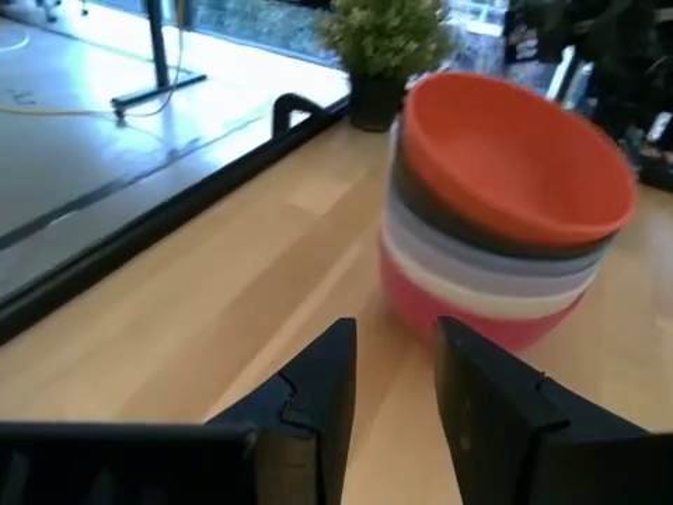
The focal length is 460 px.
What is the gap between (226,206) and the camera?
0.477 meters

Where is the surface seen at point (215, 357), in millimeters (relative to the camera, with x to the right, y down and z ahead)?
(-86, 74, 324)

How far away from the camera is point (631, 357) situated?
14.45 inches

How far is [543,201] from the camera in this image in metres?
0.326

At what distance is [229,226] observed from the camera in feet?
1.479

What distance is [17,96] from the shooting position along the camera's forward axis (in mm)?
2650

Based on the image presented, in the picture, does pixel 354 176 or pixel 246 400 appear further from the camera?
pixel 354 176

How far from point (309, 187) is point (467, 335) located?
0.455 meters

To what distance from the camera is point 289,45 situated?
11.338ft

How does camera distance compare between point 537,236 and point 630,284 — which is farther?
point 630,284

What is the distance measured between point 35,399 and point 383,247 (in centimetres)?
24.0

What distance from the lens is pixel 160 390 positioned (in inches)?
11.73

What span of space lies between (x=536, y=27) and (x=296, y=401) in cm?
52.6

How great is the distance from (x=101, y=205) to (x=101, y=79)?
1525 millimetres

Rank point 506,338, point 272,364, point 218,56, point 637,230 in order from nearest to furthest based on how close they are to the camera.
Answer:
1. point 506,338
2. point 272,364
3. point 637,230
4. point 218,56

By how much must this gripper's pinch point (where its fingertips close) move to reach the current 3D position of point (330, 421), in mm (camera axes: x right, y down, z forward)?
(-15, 5, -42)

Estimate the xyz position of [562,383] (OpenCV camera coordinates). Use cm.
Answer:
(17.3, 10.0, 33.8)

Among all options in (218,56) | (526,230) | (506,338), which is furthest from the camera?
(218,56)

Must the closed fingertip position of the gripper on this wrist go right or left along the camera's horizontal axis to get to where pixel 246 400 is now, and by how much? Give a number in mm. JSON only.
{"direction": "left", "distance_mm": 27}

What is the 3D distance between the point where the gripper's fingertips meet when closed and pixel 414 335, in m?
0.261

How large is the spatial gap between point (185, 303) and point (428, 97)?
238 millimetres

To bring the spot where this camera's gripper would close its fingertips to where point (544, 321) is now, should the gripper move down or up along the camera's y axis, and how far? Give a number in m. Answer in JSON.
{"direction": "down", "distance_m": 0.023}

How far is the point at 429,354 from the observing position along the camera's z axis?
348mm

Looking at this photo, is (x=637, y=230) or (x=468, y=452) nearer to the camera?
(x=468, y=452)

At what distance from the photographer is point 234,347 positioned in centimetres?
33.3

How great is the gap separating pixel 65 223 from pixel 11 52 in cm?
217.8

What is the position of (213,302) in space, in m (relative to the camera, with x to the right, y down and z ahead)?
(-0.098, 0.040, 0.367)
